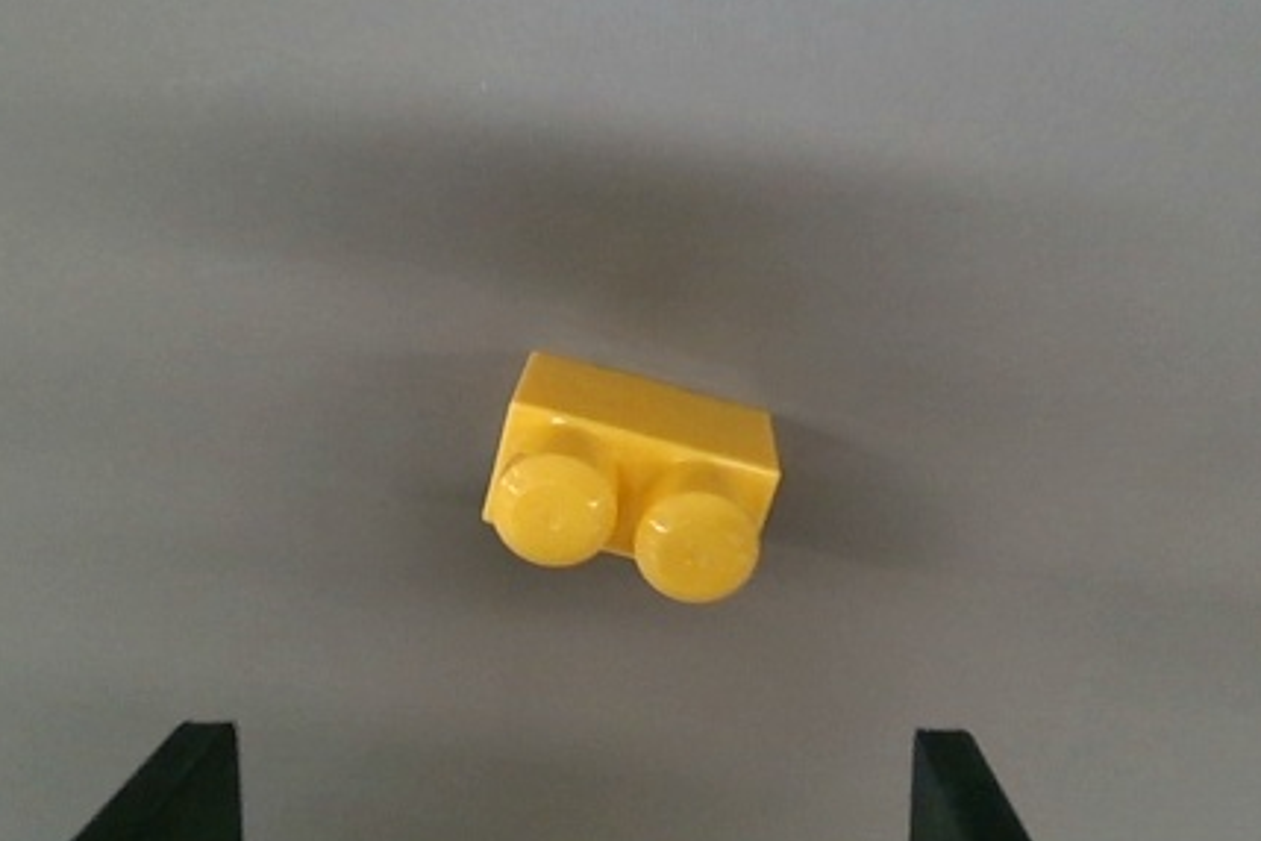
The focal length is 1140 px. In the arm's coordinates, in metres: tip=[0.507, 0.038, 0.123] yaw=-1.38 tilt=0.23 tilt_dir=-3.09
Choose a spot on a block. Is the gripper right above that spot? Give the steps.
Block: pixel (654, 471)
Where the gripper would land: (616, 487)
Error right in the picture: about 0.008 m
Error up in the picture: about -0.002 m
Picture right, in the arm's axes = (cos(yaw), sin(yaw)) = (cos(-1.38), sin(-1.38)) = (0.190, -0.982)
Picture up, in the arm's axes = (-sin(yaw), cos(yaw)) = (0.982, 0.190)
Move = error right * picture right + error up * picture up = 0.008 * (0.190, -0.982) + (-0.002) * (0.982, 0.190) = (0.000, -0.008) m
Goal = tip + move = (0.507, 0.038) + (0.000, -0.008) = (0.507, 0.030) m
Distance to move = sqrt(0.000^2 + (-0.008)^2) = 0.008 m
Lined up (within 0.02 m)? 0.008 < 0.02, so yes
